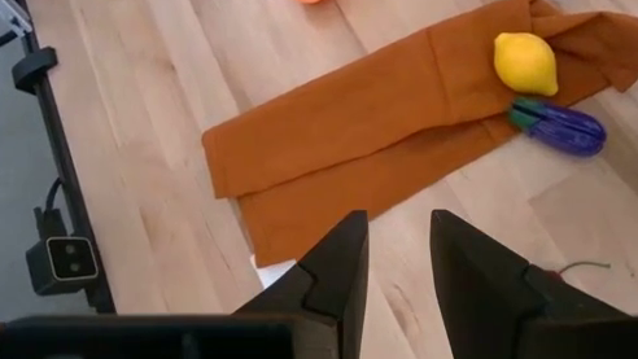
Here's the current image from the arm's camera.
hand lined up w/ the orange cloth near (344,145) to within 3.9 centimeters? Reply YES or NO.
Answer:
NO
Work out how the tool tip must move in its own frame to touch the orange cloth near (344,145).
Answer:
left by 3.0 centimeters, down by 6.8 centimeters, forward by 26.1 centimeters
